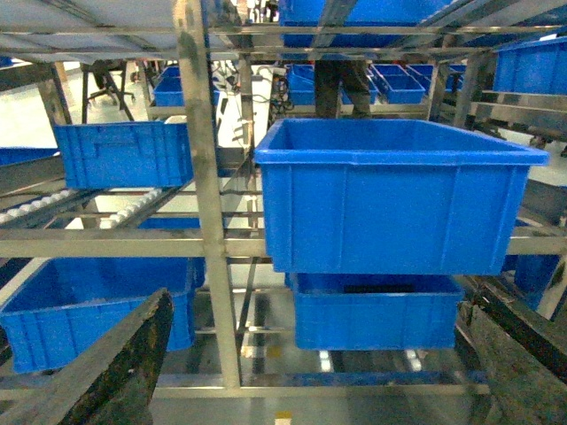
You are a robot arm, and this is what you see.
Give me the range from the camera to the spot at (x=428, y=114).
1229 millimetres
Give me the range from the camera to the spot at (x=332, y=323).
911 millimetres
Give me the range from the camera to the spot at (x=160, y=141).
900 millimetres
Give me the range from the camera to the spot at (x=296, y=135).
879 millimetres
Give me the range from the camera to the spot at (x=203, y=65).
508 millimetres
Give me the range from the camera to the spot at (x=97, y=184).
932 millimetres
